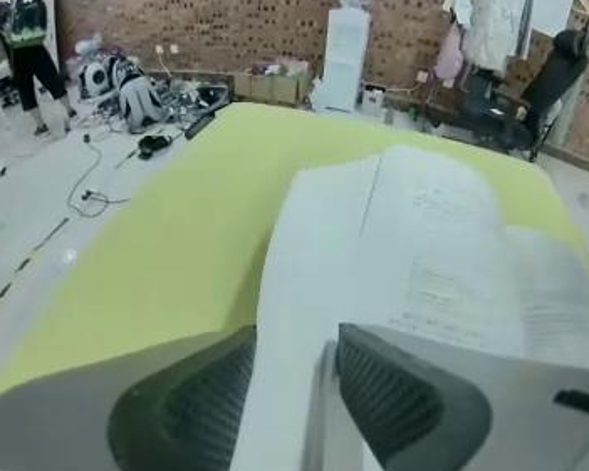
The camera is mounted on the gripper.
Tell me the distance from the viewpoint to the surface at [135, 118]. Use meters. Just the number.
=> 1.739
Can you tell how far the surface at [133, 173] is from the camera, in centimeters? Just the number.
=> 148.9
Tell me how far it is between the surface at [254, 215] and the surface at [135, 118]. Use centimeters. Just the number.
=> 213.5
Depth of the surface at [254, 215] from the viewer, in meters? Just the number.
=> 0.281
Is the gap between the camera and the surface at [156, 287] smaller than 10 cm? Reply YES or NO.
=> NO.
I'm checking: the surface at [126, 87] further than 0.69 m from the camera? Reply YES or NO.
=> YES.
